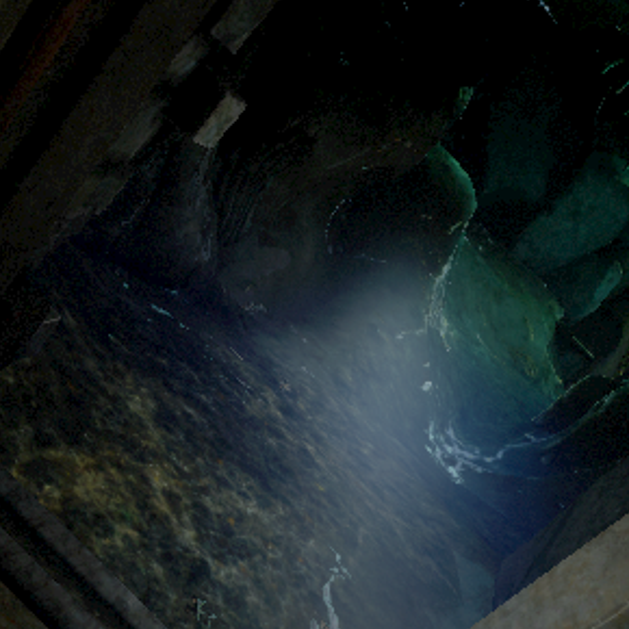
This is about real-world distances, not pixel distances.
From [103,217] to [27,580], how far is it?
4.22 m

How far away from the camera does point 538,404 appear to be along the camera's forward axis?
70.6 feet

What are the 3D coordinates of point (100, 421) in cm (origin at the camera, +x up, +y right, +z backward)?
(-70, -138, -426)

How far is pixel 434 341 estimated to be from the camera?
1499cm

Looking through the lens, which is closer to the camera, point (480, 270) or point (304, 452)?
point (304, 452)

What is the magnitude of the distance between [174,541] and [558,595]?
6.93 ft

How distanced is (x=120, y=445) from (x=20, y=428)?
0.79m

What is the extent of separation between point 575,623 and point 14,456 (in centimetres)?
267

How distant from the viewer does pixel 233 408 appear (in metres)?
6.26

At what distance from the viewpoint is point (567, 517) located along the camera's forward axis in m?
7.10

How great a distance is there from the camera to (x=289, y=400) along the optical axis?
804 centimetres

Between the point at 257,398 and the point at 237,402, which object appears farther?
the point at 257,398

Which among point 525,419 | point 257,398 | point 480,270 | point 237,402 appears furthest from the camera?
point 480,270

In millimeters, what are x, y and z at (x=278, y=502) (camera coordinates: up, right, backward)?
(-1475, -293, -5283)

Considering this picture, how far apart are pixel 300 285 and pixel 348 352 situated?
4.81 ft

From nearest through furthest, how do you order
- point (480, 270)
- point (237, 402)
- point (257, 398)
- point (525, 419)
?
1. point (237, 402)
2. point (257, 398)
3. point (525, 419)
4. point (480, 270)

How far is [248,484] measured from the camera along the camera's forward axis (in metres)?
5.13

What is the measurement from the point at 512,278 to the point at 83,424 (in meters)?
23.5

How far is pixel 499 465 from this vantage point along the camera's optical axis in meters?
13.4

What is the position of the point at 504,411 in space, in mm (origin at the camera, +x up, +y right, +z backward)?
(-2304, 4187, -16501)

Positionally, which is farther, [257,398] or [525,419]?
[525,419]

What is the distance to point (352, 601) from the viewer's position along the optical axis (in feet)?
16.0

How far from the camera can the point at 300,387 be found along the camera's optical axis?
887 centimetres
